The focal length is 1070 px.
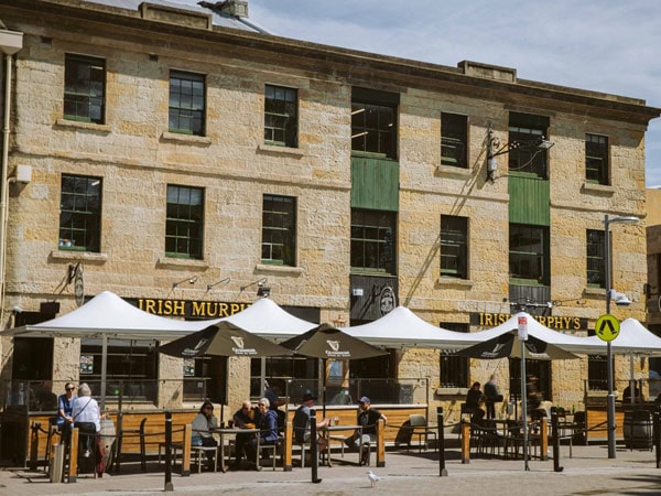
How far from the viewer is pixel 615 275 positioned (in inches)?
1330

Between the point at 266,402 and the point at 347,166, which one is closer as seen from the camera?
the point at 266,402

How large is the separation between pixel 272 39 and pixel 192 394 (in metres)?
10.7

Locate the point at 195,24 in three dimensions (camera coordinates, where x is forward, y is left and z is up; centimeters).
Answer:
(2733, 344, 568)

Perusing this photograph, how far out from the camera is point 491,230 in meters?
31.5

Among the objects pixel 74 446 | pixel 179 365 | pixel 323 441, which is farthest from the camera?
pixel 179 365

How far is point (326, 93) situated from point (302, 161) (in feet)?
6.84

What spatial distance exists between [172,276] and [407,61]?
9.22 m

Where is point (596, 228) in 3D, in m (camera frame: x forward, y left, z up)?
(33.38, -8.28, 0.60)

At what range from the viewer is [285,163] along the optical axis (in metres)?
28.4

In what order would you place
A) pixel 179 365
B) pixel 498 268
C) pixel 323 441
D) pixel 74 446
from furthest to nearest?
1. pixel 498 268
2. pixel 179 365
3. pixel 323 441
4. pixel 74 446

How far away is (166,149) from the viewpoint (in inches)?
1056

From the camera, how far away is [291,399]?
2366 cm

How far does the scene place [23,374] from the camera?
24.8 meters

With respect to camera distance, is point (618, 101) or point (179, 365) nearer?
point (179, 365)

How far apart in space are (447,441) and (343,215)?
6.79 m

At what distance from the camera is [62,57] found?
84.0 ft

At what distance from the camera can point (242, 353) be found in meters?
19.4

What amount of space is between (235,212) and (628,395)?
41.7 ft

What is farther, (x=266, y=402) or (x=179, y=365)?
(x=179, y=365)

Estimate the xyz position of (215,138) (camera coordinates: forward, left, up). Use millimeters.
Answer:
(27469, 2948, 2807)

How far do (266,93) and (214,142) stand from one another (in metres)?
2.12

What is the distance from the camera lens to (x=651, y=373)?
41.8m
